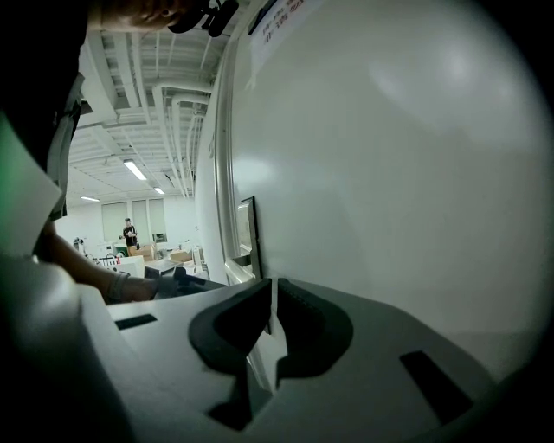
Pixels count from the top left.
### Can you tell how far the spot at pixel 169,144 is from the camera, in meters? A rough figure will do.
~1.55 m.

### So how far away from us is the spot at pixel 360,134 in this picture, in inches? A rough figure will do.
~3 in.

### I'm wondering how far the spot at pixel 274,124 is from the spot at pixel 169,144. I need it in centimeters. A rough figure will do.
~241 cm.

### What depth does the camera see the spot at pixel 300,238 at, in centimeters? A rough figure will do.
~16 cm.

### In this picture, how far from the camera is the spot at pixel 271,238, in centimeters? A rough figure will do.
~21 cm.

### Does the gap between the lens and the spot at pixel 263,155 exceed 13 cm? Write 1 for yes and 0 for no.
1

